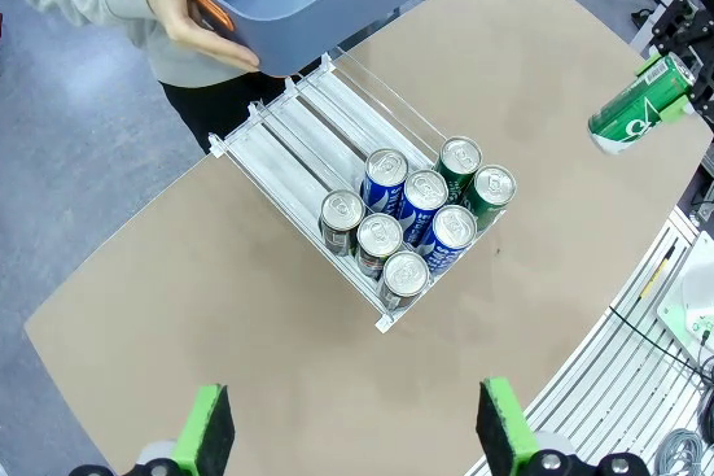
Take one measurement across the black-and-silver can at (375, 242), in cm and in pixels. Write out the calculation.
Physical size ~ 4.7 cm
Endpoints: (358, 230), (392, 255)
Size in the image = sqrt((392 - 358)**2 + (255 - 230)**2) = 42 px
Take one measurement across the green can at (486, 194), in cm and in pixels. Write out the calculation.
Physical size ~ 4.8 cm
Endpoints: (471, 183), (503, 208)
Size in the image = sqrt((503 - 471)**2 + (208 - 183)**2) = 41 px
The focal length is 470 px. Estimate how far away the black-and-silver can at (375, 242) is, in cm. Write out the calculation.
Distance = focal length * physical size / size in the image = 470 * 4.7 / 42 = 52.6 cm
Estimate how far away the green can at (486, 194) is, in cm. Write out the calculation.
Distance = focal length * physical size / size in the image = 470 * 4.8 / 41 = 55.0 cm
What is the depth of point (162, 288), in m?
0.628
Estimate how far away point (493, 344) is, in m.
0.621
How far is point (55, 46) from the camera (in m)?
1.832
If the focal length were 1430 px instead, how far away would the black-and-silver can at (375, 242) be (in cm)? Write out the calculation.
Distance = focal length * physical size / size in the image = 1430 * 4.7 / 42 = 160.0 cm
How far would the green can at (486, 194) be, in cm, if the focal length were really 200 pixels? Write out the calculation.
Distance = focal length * physical size / size in the image = 200 * 4.8 / 41 = 23.4 cm
